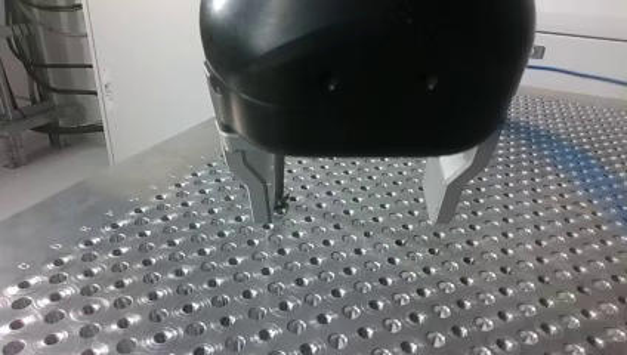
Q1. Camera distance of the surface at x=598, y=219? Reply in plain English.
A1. Roughly 0.31 metres from the viewpoint.

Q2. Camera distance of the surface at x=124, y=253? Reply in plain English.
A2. Roughly 0.25 metres from the viewpoint.

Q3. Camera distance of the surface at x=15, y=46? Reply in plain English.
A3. Roughly 1.68 metres from the viewpoint.

